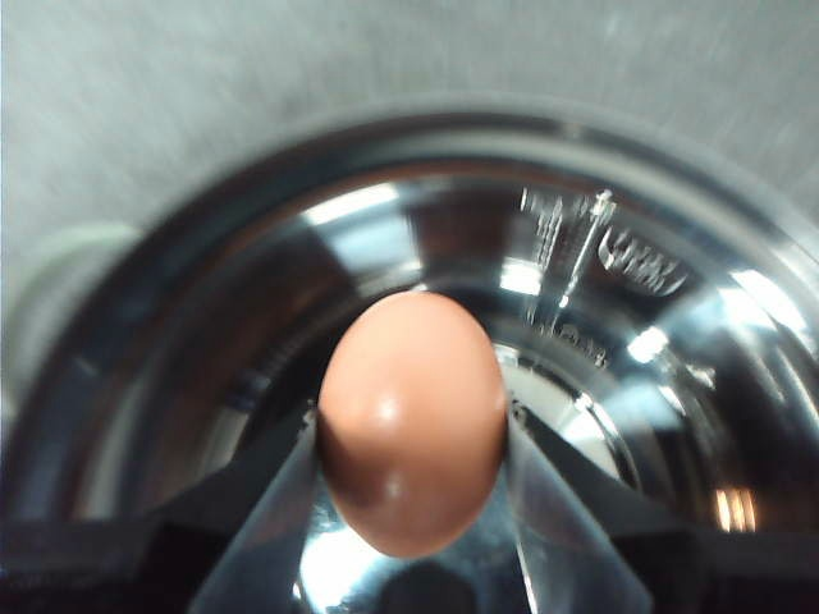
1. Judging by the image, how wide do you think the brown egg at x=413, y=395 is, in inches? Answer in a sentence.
The real width of the brown egg at x=413, y=395 is roughly 1.5in.
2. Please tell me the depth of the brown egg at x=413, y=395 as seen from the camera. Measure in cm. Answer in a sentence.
From where the picture was taken, the brown egg at x=413, y=395 is about 11.1cm away.
